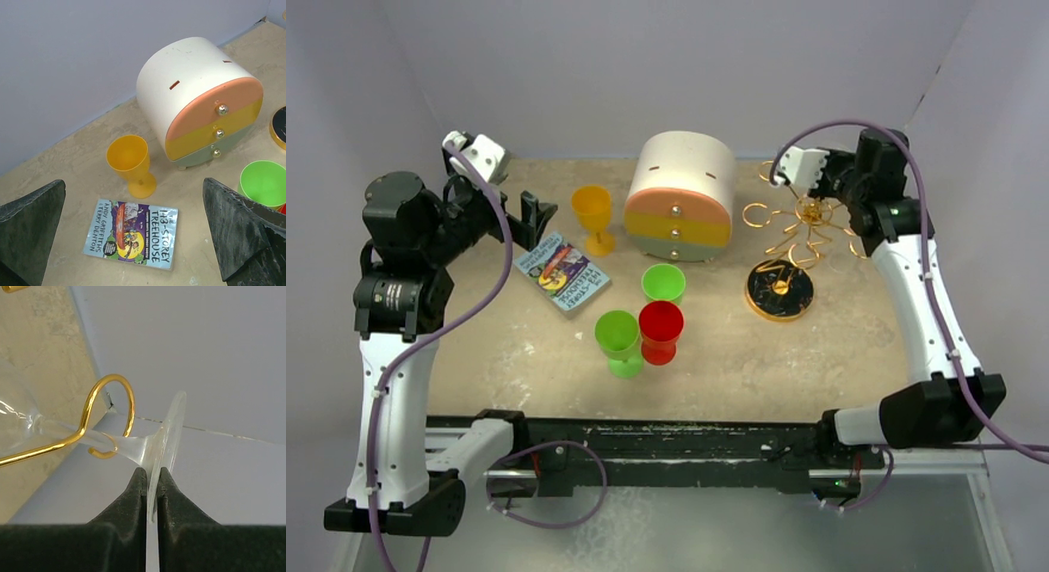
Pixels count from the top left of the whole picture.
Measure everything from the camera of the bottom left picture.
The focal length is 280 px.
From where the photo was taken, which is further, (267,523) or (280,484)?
(280,484)

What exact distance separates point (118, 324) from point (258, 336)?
25.5cm

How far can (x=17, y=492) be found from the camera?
0.485m

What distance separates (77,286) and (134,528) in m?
0.543

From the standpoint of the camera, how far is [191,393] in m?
0.566

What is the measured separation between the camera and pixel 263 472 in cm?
49.8

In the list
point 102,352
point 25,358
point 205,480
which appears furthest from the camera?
point 102,352

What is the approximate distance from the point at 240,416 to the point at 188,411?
110 mm

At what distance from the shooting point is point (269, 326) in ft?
1.352

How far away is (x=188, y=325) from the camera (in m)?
0.473

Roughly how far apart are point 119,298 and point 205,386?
221 mm

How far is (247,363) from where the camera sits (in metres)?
0.467

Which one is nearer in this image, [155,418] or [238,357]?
[238,357]

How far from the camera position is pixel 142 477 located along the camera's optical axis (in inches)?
4.88

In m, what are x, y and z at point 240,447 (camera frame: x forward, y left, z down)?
(0.556, -0.197, 0.037)

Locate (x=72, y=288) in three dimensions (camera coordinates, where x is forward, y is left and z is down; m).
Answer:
(0.517, 0.127, -0.254)

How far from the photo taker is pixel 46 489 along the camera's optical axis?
1.800 feet

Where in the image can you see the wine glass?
(171, 425)
